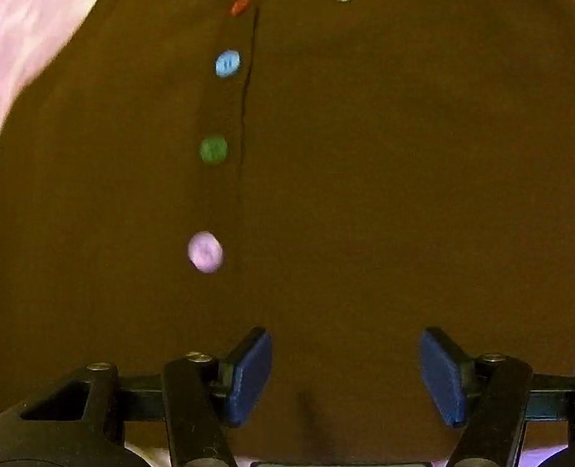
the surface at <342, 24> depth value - 10.9 inches
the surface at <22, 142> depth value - 13.5 inches
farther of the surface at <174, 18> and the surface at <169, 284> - The surface at <174, 18>
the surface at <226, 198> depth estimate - 10.2 inches
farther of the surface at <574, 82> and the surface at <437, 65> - The surface at <437, 65>
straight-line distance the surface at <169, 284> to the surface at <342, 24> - 7.7 inches
